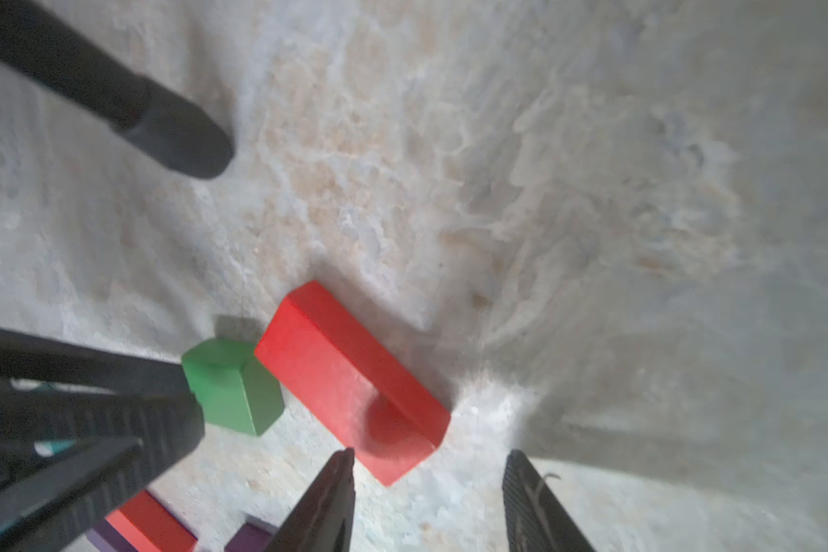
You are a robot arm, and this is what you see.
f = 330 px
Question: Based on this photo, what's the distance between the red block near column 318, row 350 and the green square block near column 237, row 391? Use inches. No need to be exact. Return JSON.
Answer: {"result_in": 2}

